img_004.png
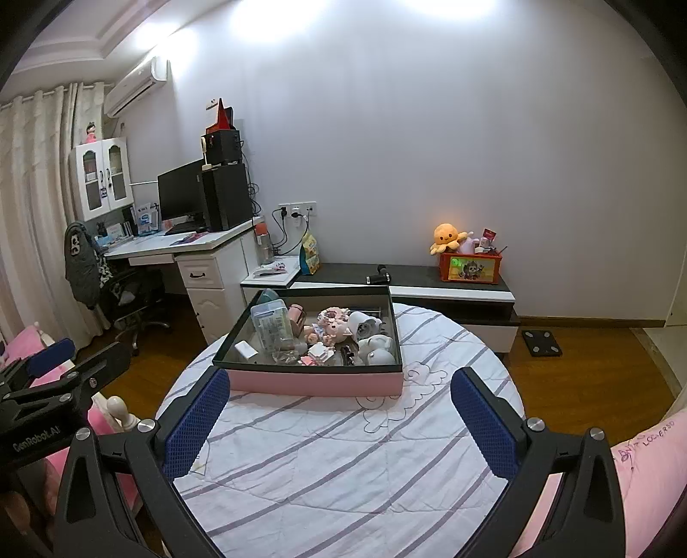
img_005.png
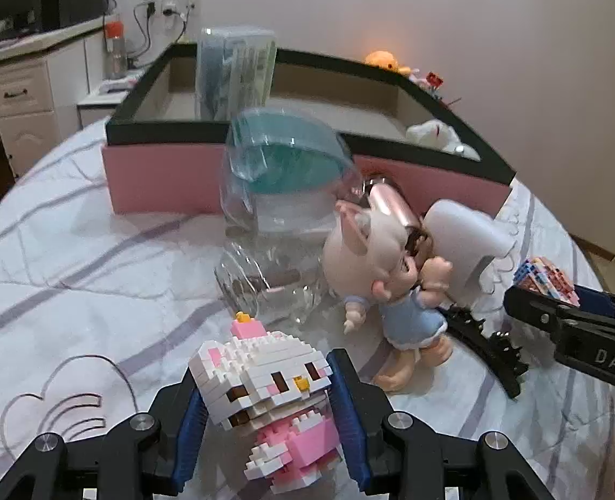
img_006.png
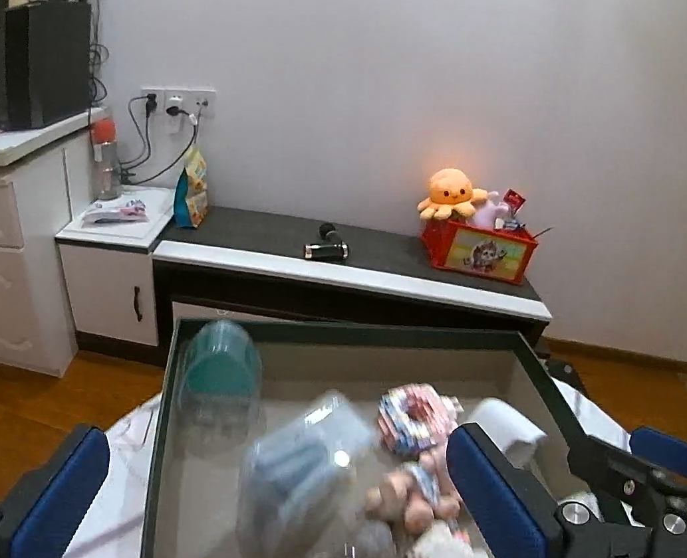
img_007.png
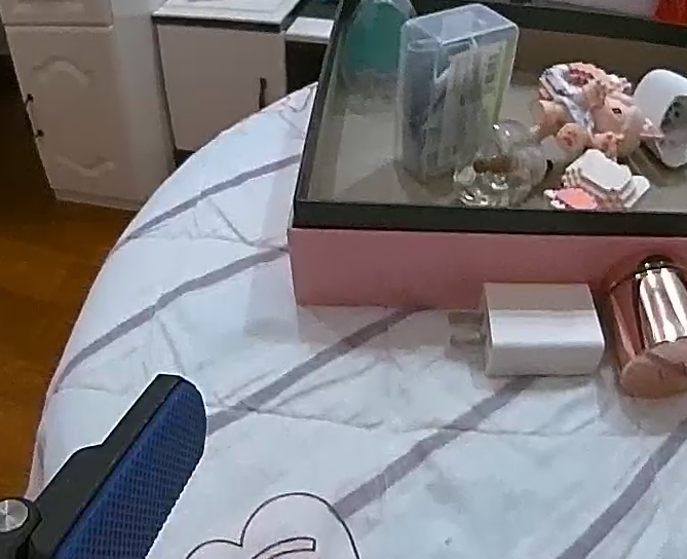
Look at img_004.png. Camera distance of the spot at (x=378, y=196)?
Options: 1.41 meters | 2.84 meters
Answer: 1.41 meters
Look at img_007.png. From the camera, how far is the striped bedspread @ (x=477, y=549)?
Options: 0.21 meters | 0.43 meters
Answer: 0.21 meters
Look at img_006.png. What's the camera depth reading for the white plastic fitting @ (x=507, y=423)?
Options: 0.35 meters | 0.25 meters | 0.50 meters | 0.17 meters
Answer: 0.25 meters
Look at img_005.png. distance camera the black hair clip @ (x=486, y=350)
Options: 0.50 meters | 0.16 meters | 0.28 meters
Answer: 0.16 meters
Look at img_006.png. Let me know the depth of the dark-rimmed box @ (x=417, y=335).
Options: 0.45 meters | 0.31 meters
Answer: 0.31 meters
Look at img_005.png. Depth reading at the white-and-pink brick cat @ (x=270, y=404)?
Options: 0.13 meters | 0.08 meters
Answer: 0.08 meters
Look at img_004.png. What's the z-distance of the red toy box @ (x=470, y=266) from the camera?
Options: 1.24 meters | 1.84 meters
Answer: 1.24 meters
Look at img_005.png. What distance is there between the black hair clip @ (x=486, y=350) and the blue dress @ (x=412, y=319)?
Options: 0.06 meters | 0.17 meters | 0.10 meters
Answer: 0.06 meters
